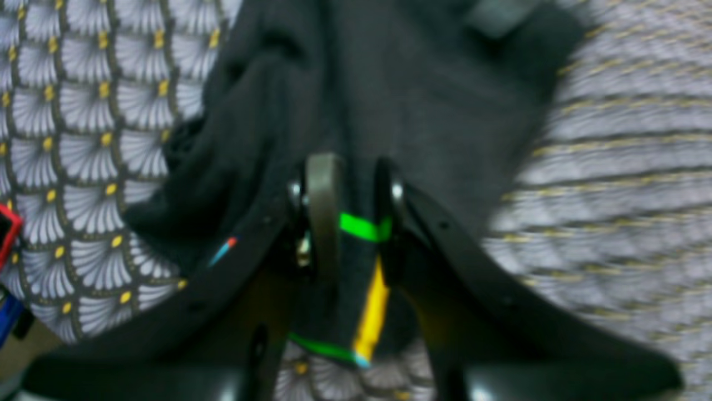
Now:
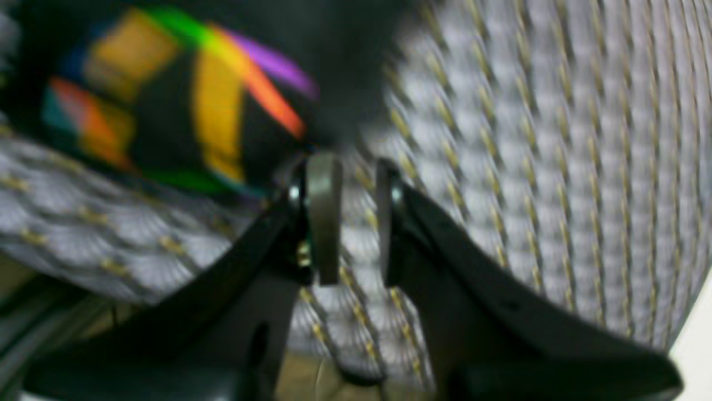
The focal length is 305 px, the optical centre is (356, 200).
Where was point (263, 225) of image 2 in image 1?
on the gripper
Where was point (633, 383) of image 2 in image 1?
on the gripper
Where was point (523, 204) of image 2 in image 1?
hidden
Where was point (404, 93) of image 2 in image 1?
hidden
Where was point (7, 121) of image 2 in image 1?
[143, 244]
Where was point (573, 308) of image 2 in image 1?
out of view
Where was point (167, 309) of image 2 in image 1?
on the gripper
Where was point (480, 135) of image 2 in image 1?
hidden
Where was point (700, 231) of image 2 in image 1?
out of view
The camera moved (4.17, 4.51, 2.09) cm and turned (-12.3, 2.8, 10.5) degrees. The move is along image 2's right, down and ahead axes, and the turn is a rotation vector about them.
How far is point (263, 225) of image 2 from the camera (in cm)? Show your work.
Match in image 1: it moves with the camera, so can't triangulate
Estimated depth ~ 8.5 cm
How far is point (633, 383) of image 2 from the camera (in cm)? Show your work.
Match in image 1: it moves with the camera, so can't triangulate
Estimated depth ~ 3.8 cm
